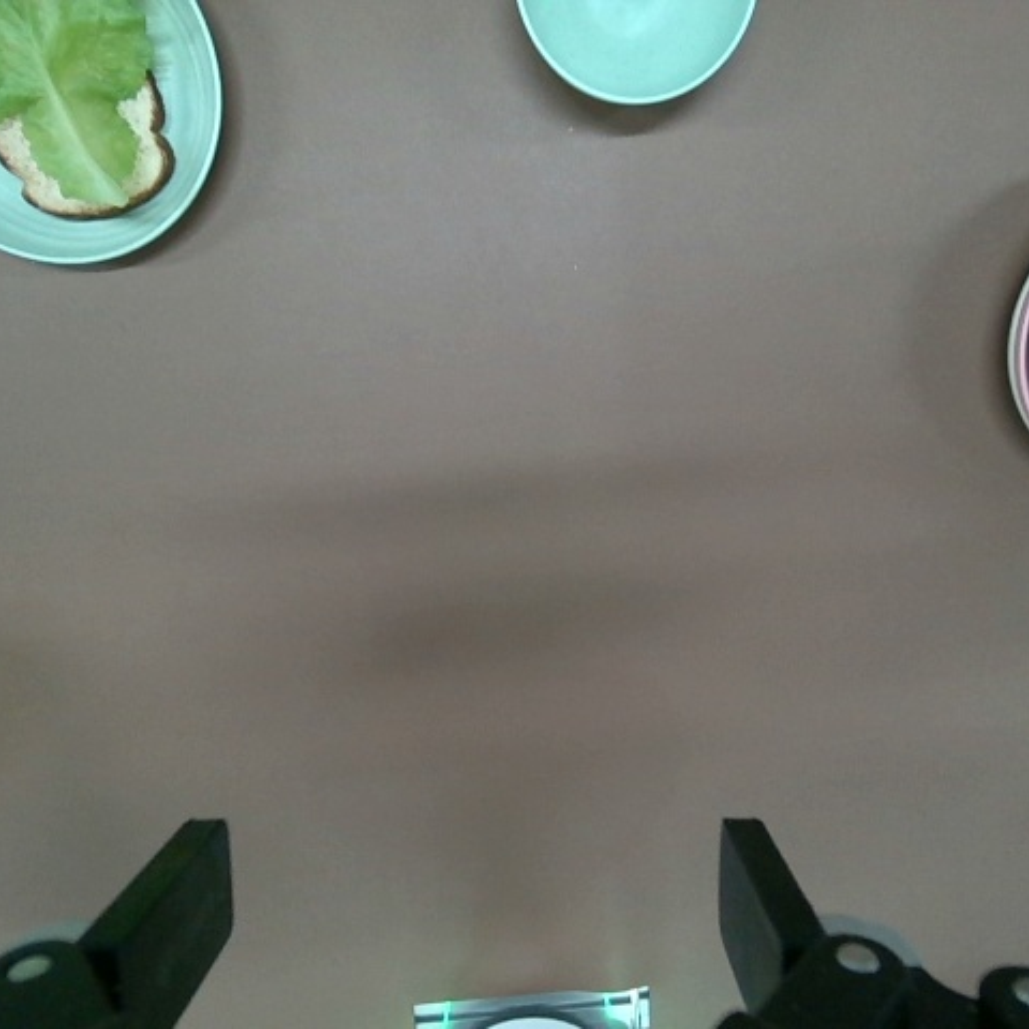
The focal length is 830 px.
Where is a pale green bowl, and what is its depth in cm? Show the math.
Position in the image: (624, 52)
Endpoints: (541, 52), (732, 52)
Size in the image = 732 - 541 = 191 px
Physical size: about 10.6 cm
Depth = focal length * physical size / size in the image = 830 * 10.6 / 191 = 46.1 cm
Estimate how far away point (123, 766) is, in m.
0.610
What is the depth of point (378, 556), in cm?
57.5
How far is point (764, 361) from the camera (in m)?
0.553
